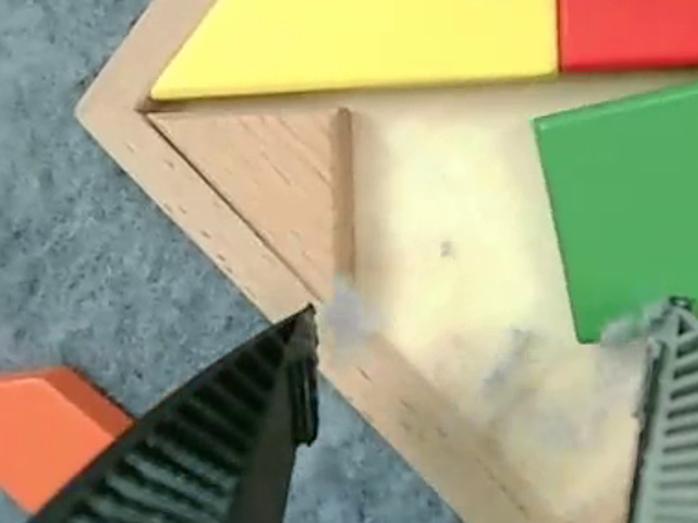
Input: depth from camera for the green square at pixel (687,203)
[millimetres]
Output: 119 mm, roughly.
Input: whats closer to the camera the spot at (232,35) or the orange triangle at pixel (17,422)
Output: It looks like the spot at (232,35) is nearer.
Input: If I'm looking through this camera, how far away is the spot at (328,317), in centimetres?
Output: 14 cm or so.
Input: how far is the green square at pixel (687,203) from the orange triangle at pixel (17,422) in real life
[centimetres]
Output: About 13 cm.
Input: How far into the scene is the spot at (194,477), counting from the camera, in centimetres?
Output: The spot at (194,477) sits about 10 cm away.
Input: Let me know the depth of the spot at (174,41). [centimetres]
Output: Estimated at 14 cm.
